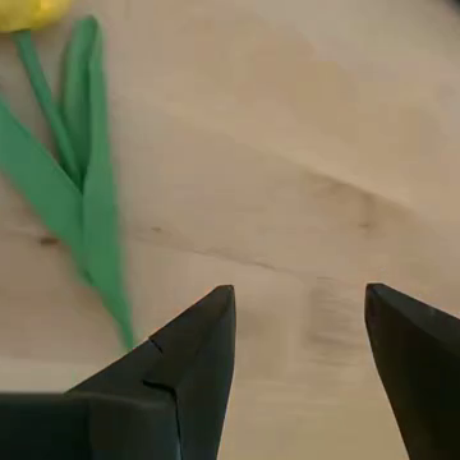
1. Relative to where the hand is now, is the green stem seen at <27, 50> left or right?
left
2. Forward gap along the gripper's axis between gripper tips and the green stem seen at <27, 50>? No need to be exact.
0.04 metres
